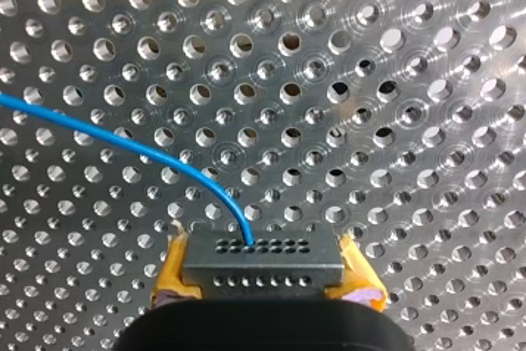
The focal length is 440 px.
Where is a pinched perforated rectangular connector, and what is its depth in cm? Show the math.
Location: (286, 267)
Endpoints: (184, 264), (342, 264)
Span in the image = 342 − 184 = 158 px
Actual span ≈ 4.3 cm
Distance = focal length × actual span ÷ span in the image = 440 × 4.3 ÷ 158 = 12.0 cm
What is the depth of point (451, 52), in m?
0.174
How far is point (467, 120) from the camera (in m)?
0.185
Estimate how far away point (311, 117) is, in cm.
19.5
